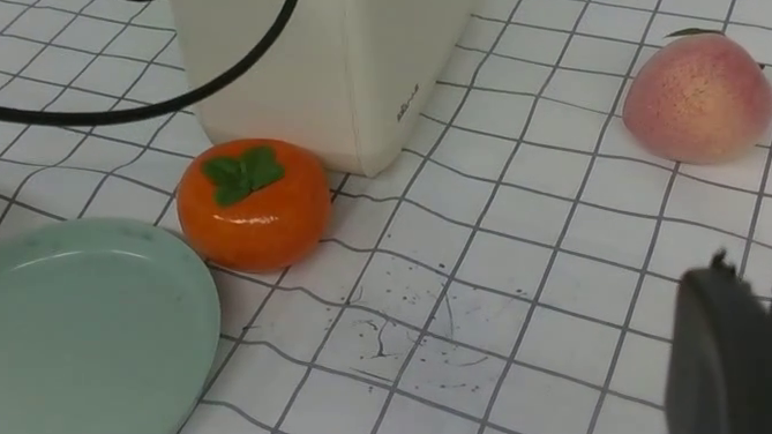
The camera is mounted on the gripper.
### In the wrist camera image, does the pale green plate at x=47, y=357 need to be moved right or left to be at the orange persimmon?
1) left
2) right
2)

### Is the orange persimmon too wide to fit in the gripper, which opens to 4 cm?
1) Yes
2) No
1)

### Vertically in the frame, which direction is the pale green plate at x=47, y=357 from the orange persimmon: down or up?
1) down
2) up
1)

